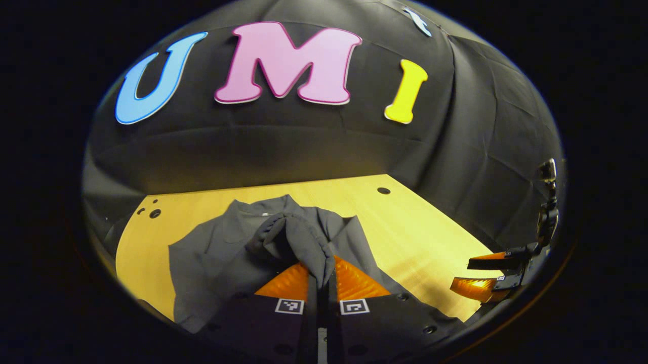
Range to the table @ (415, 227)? 437 millimeters
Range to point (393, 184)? 667 millimeters
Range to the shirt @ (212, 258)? 254 millimeters
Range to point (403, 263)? 319 millimeters
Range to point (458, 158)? 530 millimeters
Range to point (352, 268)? 108 millimeters
